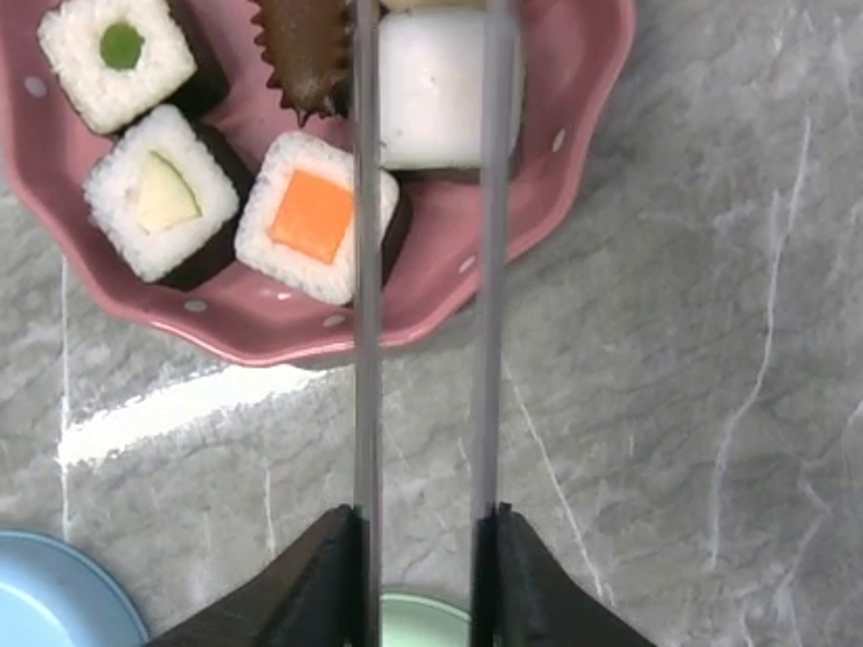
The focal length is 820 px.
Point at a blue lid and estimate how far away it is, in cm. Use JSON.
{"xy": [5, 612], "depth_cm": 26.3}
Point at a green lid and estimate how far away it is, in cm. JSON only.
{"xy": [425, 633], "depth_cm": 24.7}
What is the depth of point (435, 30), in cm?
21.5
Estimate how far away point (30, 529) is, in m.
0.29
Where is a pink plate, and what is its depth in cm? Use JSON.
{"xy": [577, 13], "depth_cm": 23.1}
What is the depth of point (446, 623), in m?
0.25
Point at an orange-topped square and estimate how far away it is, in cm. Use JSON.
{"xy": [315, 217], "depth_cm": 22.7}
